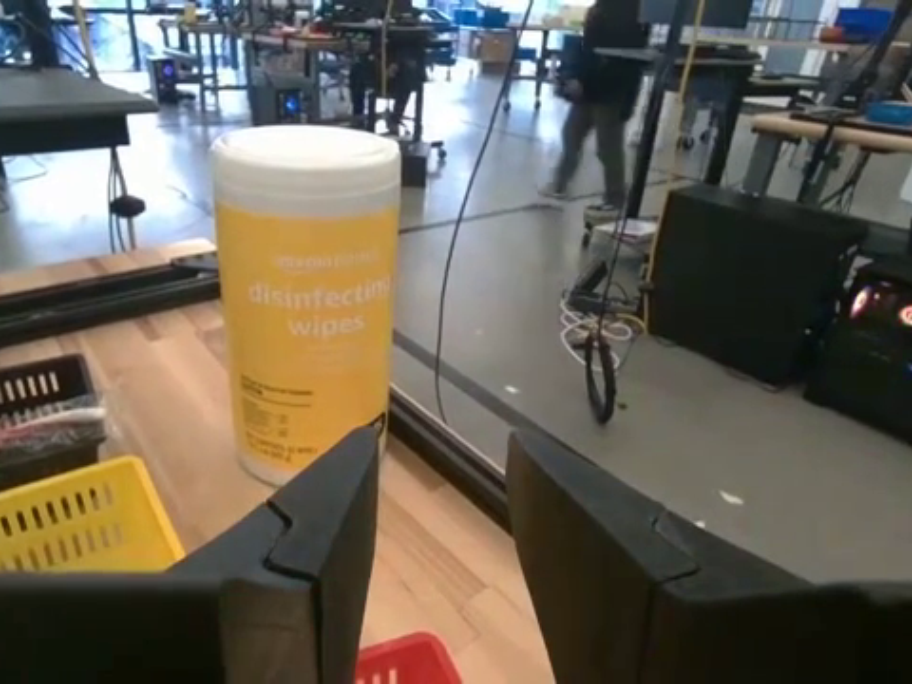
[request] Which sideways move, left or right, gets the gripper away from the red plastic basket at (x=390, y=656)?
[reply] right
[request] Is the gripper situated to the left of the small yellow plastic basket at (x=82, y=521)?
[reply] nope
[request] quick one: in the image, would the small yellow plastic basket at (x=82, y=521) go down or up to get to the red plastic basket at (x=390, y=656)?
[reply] down
